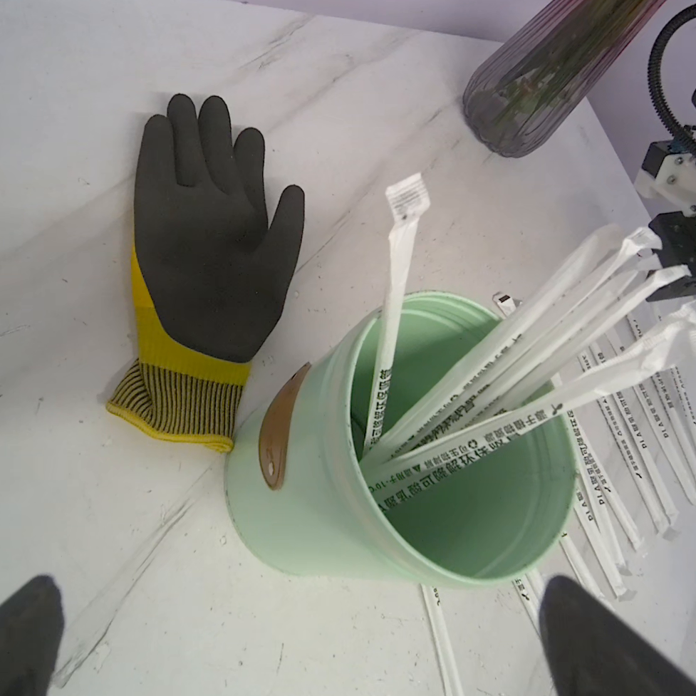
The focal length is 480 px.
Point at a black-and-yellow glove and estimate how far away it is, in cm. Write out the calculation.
Pixel: (215, 258)
Opposite edges: (189, 442), (230, 116)
Apparent size = √((230 - 189)² + (442 - 116)²) = 329 px
True size ≈ 22.6 cm
Depth = focal length · true size / apparent size = 480 · 22.6 / 329 = 33.0 cm
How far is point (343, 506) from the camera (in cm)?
17.0
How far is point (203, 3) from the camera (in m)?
0.421
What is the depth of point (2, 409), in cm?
25.6
